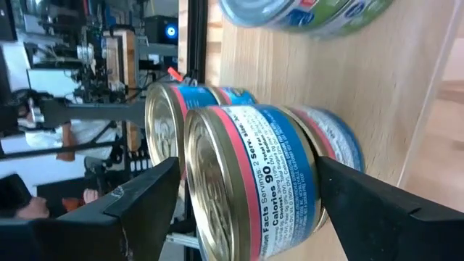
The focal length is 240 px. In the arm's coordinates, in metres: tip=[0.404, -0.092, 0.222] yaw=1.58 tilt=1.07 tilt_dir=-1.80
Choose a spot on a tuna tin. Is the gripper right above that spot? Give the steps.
Tuna tin: at (251, 174)
Spot straight below the gripper: (450, 131)
Error right in the picture: about 0.009 m, after correcting for the viewing angle (in raw pixels, the point is left of the landing spot)
Error up in the picture: about 0.002 m
Picture right, in the arm's axes = (cos(yaw), sin(yaw)) = (cos(1.58), sin(1.58)) = (-0.009, 1.000)
Picture up, in the arm's axes = (-sin(yaw), cos(yaw)) = (-1.000, -0.009)
Move = error right * picture right + error up * picture up = 0.009 * (-0.009, 1.000) + 0.002 * (-1.000, -0.009) = (-0.002, 0.009) m
New position = tip + move = (0.404, -0.092) + (-0.002, 0.009) = (0.402, -0.083) m
Distance to move = sqrt((-0.002)^2 + 0.009^2) = 0.009 m
Lined up (within 0.02 m)? 0.009 < 0.02, so yes
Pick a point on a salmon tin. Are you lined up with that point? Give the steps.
Salmon tin: at (293, 15)
Spot straight below the gripper: (450, 131)
Error right in the picture: about 0.001 m
Error up in the picture: about 0.071 m
Picture right, in the arm's axes = (cos(yaw), sin(yaw)) = (cos(1.58), sin(1.58)) = (-0.009, 1.000)
Picture up, in the arm's axes = (-sin(yaw), cos(yaw)) = (-1.000, -0.009)
Move = error right * picture right + error up * picture up = 0.001 * (-0.009, 1.000) + 0.071 * (-1.000, -0.009) = (-0.071, 0.000) m
New position = tip + move = (0.404, -0.092) + (-0.071, 0.000) = (0.333, -0.092) m
Distance to move = sqrt((-0.071)^2 + 0.000^2) = 0.071 m
Lined up (within 0.02 m)? 0.071 >= 0.02, so no
